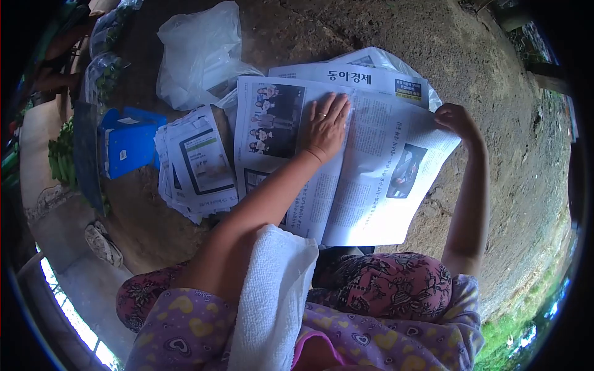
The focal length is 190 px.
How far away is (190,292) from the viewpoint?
151 mm

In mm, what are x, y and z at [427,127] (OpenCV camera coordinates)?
(286, -126, 321)

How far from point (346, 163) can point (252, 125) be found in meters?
0.236

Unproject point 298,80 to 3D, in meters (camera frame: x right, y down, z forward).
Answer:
(0.009, -0.240, 0.383)

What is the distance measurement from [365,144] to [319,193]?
153 mm

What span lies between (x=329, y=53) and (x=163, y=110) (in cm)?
54.1

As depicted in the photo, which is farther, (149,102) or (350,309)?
(149,102)

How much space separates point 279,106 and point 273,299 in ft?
1.248

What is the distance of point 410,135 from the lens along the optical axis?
0.338m

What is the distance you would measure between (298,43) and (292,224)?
46.3cm

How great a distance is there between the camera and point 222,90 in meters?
0.413

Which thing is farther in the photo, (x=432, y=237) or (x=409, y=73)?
(x=432, y=237)

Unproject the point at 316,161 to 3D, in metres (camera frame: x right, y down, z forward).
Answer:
(0.043, -0.049, 0.372)

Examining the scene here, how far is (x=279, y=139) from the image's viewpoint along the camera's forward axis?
16.67 inches

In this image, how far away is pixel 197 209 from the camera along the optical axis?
569 millimetres

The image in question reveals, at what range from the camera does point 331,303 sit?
0.849 feet

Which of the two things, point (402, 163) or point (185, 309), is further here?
point (402, 163)

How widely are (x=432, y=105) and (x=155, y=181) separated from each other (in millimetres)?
906

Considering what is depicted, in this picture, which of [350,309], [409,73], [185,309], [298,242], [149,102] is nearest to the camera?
[185,309]

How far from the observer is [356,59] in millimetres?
343

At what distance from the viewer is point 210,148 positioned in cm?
48.7

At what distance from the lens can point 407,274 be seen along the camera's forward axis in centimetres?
19.1

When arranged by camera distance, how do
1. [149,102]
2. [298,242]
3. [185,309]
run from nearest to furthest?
[185,309] → [298,242] → [149,102]
